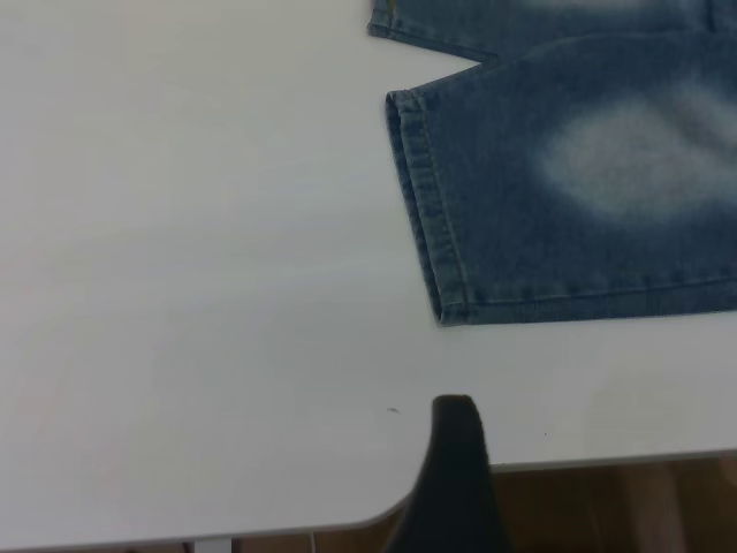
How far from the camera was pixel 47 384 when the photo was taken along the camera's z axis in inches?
16.03

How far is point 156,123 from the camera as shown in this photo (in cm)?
47.0

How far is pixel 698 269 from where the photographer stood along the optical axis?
1.402ft

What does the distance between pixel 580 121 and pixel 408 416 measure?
0.225 meters

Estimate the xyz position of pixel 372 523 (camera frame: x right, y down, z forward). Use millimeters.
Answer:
(-2, 129, 383)

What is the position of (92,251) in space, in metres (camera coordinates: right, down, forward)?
(-0.175, -0.020, 0.438)

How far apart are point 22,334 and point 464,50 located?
336 mm

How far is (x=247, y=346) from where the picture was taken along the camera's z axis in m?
0.423

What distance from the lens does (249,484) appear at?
388 millimetres

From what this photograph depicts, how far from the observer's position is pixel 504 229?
43.8 centimetres

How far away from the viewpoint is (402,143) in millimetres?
461

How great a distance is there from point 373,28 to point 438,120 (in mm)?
85

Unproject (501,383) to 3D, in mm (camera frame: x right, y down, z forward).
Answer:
(73, 57, 411)

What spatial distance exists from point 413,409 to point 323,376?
0.187 feet

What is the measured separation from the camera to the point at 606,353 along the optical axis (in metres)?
0.418

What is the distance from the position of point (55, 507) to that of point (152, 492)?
50 mm

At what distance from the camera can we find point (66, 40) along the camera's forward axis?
0.491 metres

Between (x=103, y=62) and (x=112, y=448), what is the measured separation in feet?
0.860
